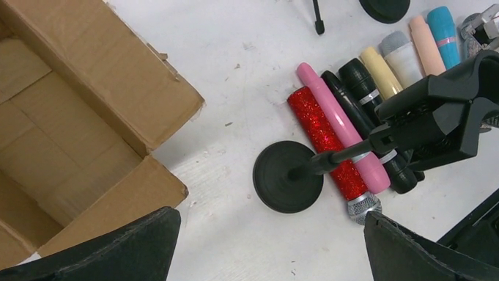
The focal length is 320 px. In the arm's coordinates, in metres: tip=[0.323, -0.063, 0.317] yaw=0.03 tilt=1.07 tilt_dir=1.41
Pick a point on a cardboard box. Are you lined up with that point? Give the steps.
Cardboard box: at (53, 103)
Going straight down, the gripper lands at: (205, 223)
Gap right in the image: about -0.196 m
Gap up in the image: about 0.146 m
Image right, in the arm's axes = (cos(yaw), sin(yaw)) = (cos(0.03), sin(0.03)) = (1.000, 0.030)
Image up, in the arm's axes = (-sin(yaw), cos(yaw)) = (-0.030, 1.000)
Move = gap right * image right + gap up * image up = -0.196 * (1.000, 0.030) + 0.146 * (-0.030, 1.000) = (-0.200, 0.140) m
New position = tip + move = (0.323, -0.063) + (-0.200, 0.140) = (0.123, 0.077) m
Distance to move = sqrt((-0.200)^2 + 0.140^2) = 0.244 m
Lined up (within 0.02 m)? 0.244 >= 0.02, so no
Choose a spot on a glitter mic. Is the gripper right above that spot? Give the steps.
Glitter mic: at (363, 202)
Going straight down, the gripper lands at: (205, 223)
Gap right in the image: about 0.224 m
Gap up in the image: about 0.034 m
Image right, in the arm's axes = (cos(yaw), sin(yaw)) = (cos(0.03), sin(0.03)) = (1.000, 0.030)
Image up, in the arm's axes = (-sin(yaw), cos(yaw)) = (-0.030, 1.000)
Move = gap right * image right + gap up * image up = 0.224 * (1.000, 0.030) + 0.034 * (-0.030, 1.000) = (0.223, 0.041) m
New position = tip + move = (0.323, -0.063) + (0.223, 0.041) = (0.546, -0.022) m
Distance to move = sqrt(0.223^2 + 0.041^2) = 0.227 m
Lined up (within 0.02 m)? 0.227 >= 0.02, so no
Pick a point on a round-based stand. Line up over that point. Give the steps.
Round-based stand: at (288, 194)
Going straight down, the gripper lands at: (205, 223)
Gap right in the image: about 0.116 m
Gap up in the image: about 0.044 m
Image right, in the arm's axes = (cos(yaw), sin(yaw)) = (cos(0.03), sin(0.03)) = (1.000, 0.030)
Image up, in the arm's axes = (-sin(yaw), cos(yaw)) = (-0.030, 1.000)
Move = gap right * image right + gap up * image up = 0.116 * (1.000, 0.030) + 0.044 * (-0.030, 1.000) = (0.115, 0.047) m
New position = tip + move = (0.323, -0.063) + (0.115, 0.047) = (0.438, -0.016) m
Distance to move = sqrt(0.115^2 + 0.047^2) = 0.124 m
Lined up before the move (within 0.02 m)? 0.124 >= 0.02, so no
